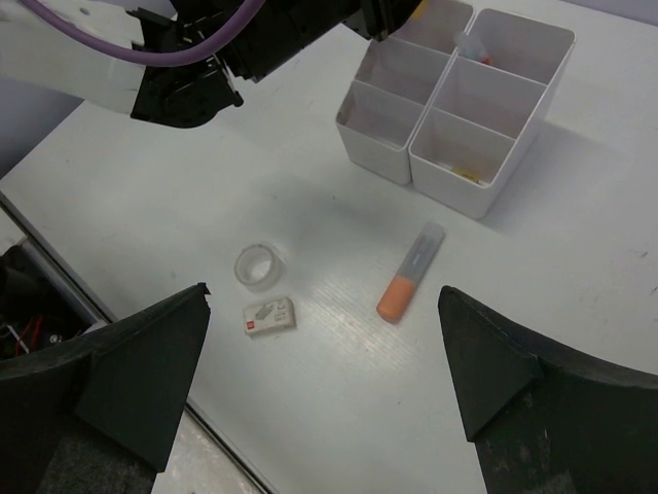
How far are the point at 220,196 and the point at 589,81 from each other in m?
0.484

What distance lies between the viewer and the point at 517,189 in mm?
450

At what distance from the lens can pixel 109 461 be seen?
0.086 m

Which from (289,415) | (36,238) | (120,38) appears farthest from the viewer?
(36,238)

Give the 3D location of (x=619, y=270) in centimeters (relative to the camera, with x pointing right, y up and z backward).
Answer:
(27.8, -2.6, -39.4)

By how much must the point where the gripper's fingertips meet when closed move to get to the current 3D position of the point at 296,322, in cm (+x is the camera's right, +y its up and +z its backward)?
(-4.0, -6.7, -29.3)

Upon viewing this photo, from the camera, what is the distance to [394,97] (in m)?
0.427

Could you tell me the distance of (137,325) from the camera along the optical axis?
101 millimetres

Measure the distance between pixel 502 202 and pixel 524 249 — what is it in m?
0.060

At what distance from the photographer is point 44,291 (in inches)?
20.34

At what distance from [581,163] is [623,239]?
0.318 ft

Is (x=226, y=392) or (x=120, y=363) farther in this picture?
(x=226, y=392)

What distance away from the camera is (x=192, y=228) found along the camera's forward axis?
1.717ft

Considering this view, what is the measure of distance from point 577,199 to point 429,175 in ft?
0.537

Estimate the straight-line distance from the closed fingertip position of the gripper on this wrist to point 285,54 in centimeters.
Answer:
25.2

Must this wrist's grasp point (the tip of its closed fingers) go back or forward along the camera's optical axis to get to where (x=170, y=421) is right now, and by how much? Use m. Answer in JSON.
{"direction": "back", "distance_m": 0.032}

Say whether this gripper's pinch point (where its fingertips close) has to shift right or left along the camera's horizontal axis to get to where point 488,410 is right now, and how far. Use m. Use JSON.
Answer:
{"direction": "right", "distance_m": 0.043}

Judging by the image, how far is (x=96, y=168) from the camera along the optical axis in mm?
609

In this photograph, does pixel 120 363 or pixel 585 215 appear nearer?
pixel 120 363

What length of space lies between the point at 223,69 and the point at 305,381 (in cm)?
30.1

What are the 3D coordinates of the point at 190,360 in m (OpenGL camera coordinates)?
(-0.048, -0.038, -0.132)

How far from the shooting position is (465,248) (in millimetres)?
436

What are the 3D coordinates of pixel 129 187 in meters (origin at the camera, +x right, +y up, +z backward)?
(-0.301, 0.081, -0.577)

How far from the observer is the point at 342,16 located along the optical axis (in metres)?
0.331

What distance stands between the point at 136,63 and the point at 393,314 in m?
0.306

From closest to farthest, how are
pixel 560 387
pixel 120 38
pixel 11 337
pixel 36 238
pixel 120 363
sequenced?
pixel 560 387
pixel 120 363
pixel 120 38
pixel 11 337
pixel 36 238
